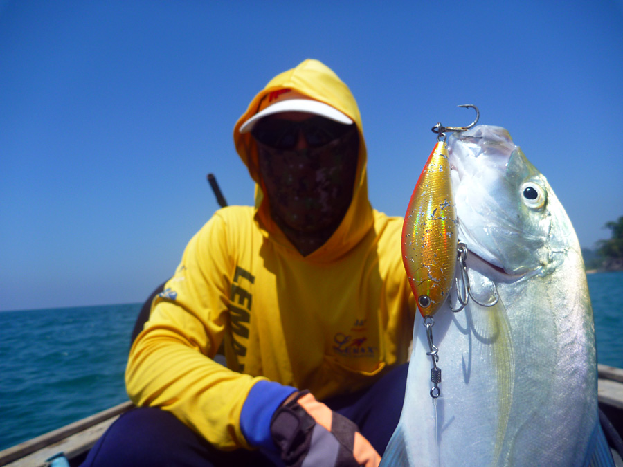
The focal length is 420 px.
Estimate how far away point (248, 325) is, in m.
0.69
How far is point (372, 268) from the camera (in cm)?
69.9
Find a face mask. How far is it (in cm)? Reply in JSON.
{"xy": [309, 183], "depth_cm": 69.5}
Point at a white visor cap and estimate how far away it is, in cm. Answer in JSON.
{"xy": [298, 107], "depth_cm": 65.5}
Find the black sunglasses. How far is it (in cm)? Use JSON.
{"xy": [291, 129], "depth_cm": 70.2}
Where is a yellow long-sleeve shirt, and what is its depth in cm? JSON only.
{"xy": [275, 301], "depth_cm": 69.1}
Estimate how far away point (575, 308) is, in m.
0.38
